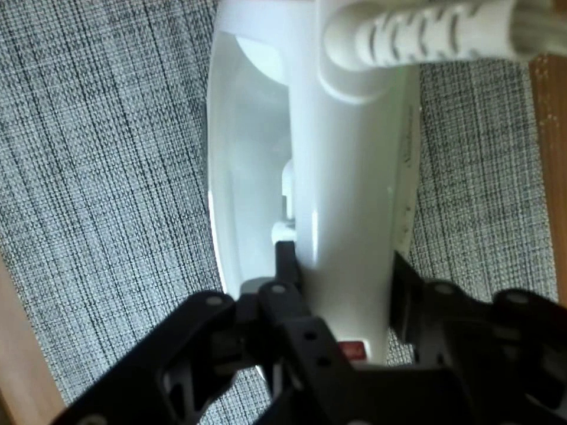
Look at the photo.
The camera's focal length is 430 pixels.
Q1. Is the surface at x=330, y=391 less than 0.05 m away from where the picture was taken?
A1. No

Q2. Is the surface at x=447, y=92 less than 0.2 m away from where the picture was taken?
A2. No

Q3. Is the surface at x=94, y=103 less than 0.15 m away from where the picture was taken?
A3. No

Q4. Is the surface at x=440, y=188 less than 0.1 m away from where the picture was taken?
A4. No

